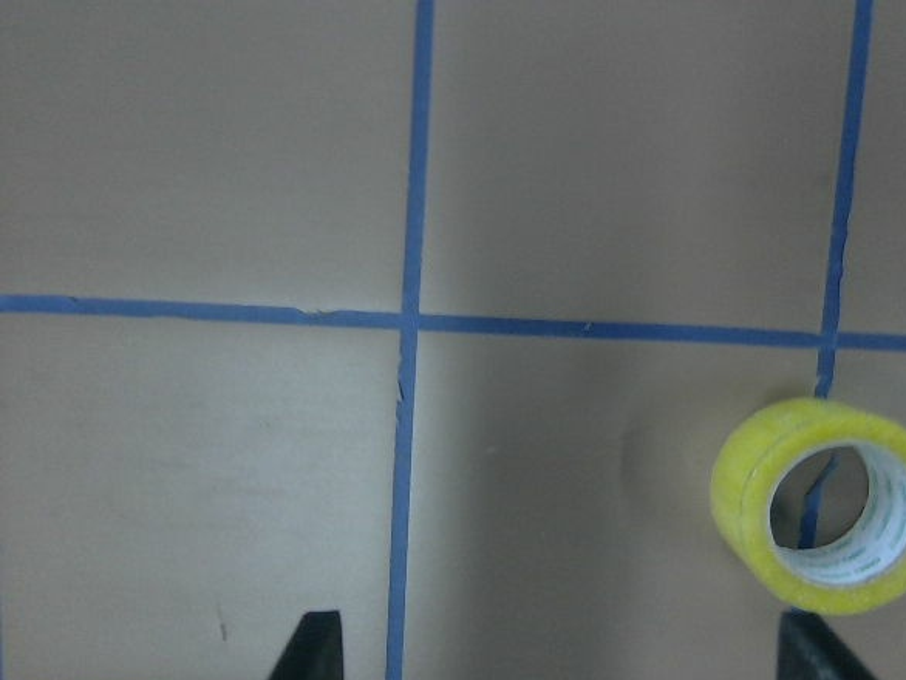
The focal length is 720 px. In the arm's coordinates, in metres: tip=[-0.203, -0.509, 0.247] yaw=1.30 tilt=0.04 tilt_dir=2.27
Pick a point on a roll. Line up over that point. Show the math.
Roll: pixel (863, 571)
Spot straight below the gripper: (513, 437)
Gap right in the image ≈ 0.188 m
Gap up in the image ≈ -0.073 m
Image right, in the arm's axes = (cos(yaw), sin(yaw)) = (cos(1.30), sin(1.30)) = (0.267, 0.964)
Image up, in the arm's axes = (-sin(yaw), cos(yaw)) = (-0.964, 0.267)
Move = gap right * image right + gap up * image up = 0.188 * (0.267, 0.964) + (-0.073) * (-0.964, 0.267) = (0.121, 0.162) m
Goal = tip + move = (-0.203, -0.509) + (0.121, 0.162) = (-0.082, -0.347) m
Distance to move = sqrt(0.121^2 + 0.162^2) = 0.202 m
Already lined up (within 0.02 m)? 0.202 >= 0.02, so no
